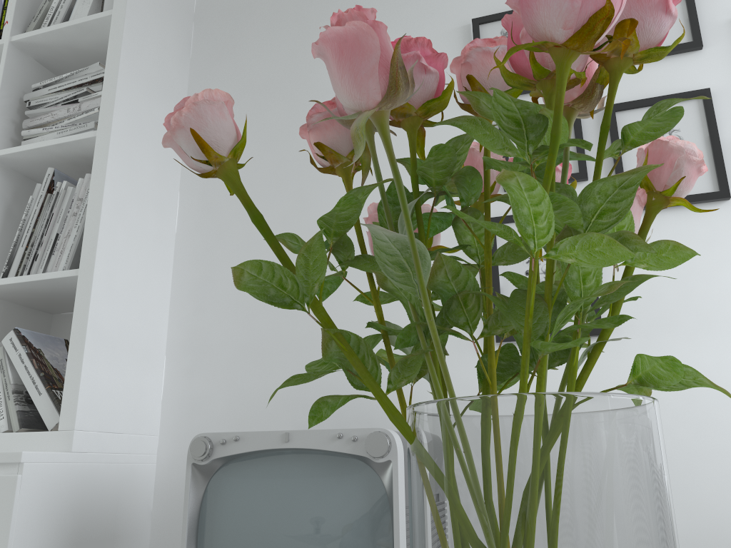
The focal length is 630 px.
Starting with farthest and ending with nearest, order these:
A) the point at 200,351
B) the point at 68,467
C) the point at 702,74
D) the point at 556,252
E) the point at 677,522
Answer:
1. the point at 200,351
2. the point at 702,74
3. the point at 68,467
4. the point at 677,522
5. the point at 556,252

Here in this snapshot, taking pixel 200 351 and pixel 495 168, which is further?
pixel 200 351

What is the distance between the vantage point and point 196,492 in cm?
119

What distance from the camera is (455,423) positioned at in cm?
37

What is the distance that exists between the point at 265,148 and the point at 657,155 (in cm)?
144

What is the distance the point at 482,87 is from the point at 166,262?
1460 mm

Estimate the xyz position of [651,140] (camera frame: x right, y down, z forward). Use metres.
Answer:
(0.18, -0.09, 0.41)

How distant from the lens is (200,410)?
1660 millimetres

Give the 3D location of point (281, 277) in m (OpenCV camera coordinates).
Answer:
(-0.05, 0.00, 0.39)

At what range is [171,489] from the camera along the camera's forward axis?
1.62 m

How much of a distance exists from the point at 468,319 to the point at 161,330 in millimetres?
1455

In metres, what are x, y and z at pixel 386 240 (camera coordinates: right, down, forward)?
(0.01, -0.02, 0.39)

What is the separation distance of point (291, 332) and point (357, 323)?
0.59 feet

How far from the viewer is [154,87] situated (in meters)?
1.82

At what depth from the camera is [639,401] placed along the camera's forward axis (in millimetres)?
365

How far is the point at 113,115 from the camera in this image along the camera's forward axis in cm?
163

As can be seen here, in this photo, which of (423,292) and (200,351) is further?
(200,351)

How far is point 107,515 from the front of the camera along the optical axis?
4.82ft

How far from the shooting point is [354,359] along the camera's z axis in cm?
42

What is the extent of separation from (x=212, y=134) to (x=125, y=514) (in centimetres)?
137

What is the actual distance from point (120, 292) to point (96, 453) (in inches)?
15.4

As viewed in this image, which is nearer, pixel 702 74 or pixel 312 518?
pixel 312 518

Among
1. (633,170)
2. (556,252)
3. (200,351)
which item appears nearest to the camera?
(556,252)
